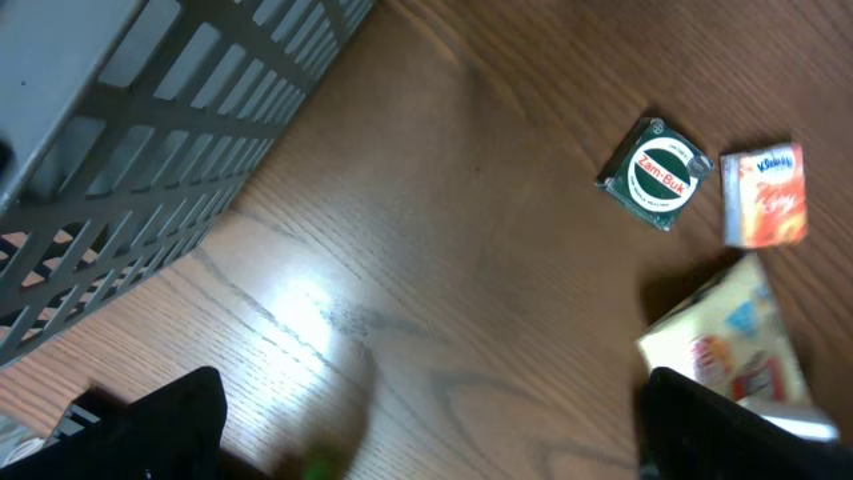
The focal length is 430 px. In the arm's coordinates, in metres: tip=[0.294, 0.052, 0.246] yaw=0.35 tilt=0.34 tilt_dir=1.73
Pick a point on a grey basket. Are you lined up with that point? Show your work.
Grey basket: at (131, 166)
Where the gripper would land: (406, 243)
Error right in the picture ~ -0.096 m
Error up in the picture ~ 0.051 m
Picture right, in the arm's axes = (cos(yaw), sin(yaw)) = (cos(0.35), sin(0.35)) = (0.939, 0.343)
Picture up, in the arm's axes = (-sin(yaw), cos(yaw)) = (-0.343, 0.939)
Move = error right * picture right + error up * picture up = -0.096 * (0.939, 0.343) + 0.051 * (-0.343, 0.939) = (-0.108, 0.015) m
New position = tip + move = (0.294, 0.052) + (-0.108, 0.015) = (0.186, 0.067) m
Distance to move = sqrt((-0.108)**2 + 0.015**2) = 0.109 m
Lined up (within 0.02 m)? 0.109 >= 0.02, so no
